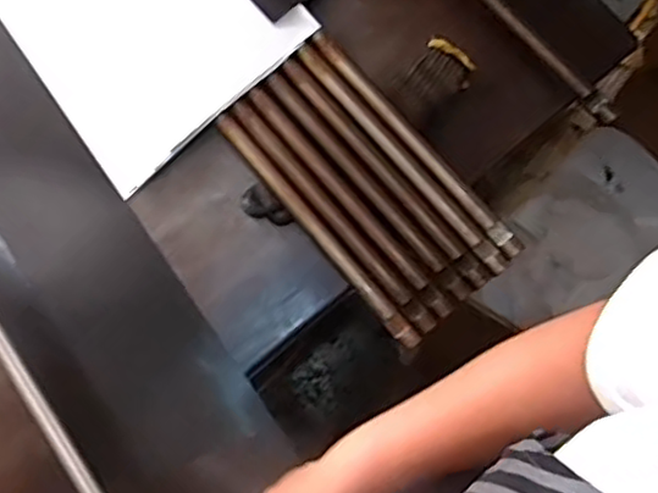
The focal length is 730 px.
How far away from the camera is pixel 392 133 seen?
0.644m

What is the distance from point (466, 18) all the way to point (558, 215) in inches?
23.65

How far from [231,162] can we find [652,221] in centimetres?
88.3

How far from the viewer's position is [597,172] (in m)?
1.253

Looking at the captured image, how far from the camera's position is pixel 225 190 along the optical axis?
0.643 metres

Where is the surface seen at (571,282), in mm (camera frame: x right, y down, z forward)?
(386, 58, 1203)

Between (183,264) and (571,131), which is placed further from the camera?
(571,131)

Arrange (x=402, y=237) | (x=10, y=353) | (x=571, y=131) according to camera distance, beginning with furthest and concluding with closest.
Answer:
1. (x=571, y=131)
2. (x=402, y=237)
3. (x=10, y=353)

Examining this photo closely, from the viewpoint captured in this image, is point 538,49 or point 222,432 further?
point 538,49

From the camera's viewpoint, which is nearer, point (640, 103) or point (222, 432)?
point (222, 432)

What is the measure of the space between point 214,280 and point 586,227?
0.759 metres

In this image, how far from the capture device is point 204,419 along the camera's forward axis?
0.594 m

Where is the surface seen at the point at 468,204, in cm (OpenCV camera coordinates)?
(11.7, -3.6, 63.3)

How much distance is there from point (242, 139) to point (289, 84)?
66 mm

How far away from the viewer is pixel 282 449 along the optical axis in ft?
1.962

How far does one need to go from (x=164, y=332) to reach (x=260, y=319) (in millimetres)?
83

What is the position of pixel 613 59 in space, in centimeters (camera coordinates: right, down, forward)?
(25.0, -16.6, 66.6)

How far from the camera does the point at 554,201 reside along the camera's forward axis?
1.189 m

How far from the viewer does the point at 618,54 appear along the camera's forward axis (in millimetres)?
666

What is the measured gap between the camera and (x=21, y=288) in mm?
602

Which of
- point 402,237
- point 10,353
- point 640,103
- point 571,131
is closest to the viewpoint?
point 10,353

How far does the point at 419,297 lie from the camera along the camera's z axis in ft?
2.027

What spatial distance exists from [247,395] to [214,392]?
0.028 metres
